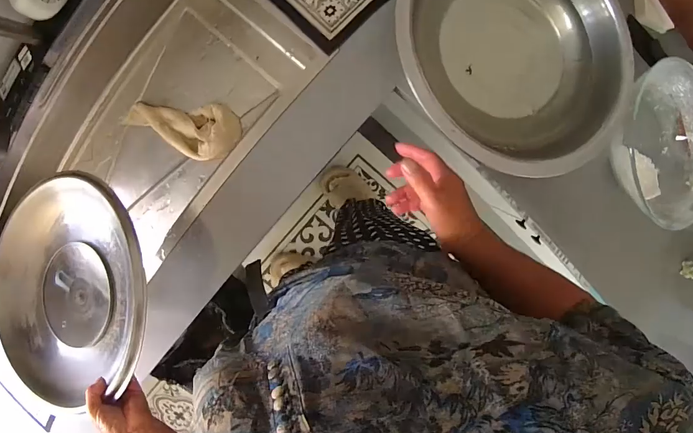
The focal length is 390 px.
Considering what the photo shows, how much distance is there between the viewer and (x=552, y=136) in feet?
1.57

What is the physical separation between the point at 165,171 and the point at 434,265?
1.914 feet

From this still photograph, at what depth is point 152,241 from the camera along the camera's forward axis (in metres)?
0.73

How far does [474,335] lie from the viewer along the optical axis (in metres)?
0.24

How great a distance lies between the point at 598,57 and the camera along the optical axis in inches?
17.08

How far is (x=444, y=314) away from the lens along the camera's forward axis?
0.27 metres

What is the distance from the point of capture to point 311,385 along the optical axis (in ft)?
0.78

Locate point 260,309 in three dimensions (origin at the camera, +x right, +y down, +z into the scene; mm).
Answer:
(-106, 117, 461)

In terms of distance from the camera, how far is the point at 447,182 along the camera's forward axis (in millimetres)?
412

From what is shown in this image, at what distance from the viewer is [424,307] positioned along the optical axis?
27.7cm

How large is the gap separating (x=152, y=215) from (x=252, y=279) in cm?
38.0

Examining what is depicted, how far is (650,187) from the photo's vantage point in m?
0.51

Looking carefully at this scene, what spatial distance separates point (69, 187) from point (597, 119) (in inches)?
29.06

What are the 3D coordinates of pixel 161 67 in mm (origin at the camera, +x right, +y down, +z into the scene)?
(-374, -289, 661)

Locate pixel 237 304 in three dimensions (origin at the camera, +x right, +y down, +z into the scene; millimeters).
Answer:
(-180, 149, 613)
